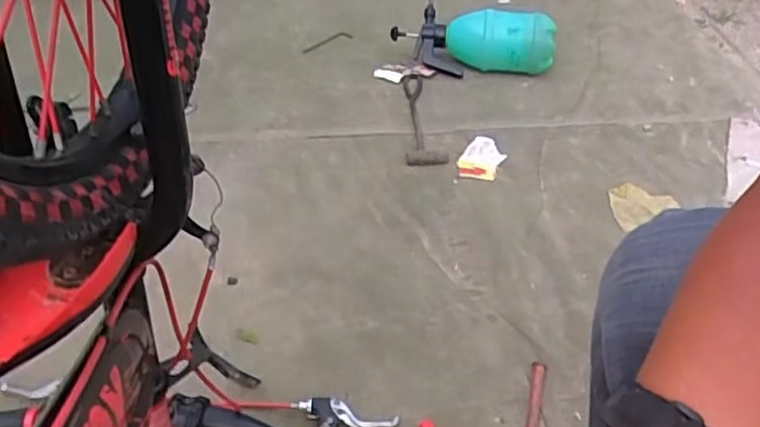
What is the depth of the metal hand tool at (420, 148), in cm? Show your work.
Edge pixels: (420, 75), (425, 166)
Physical size across the line of sight: about 18.1 cm
Apparent size = sqrt((425 - 420)^2 + (166 - 75)^2) = 91 px
Focal length: about 650 px
Depth = focal length * physical size / apparent size = 650 * 18.1 / 91 = 129.3 cm
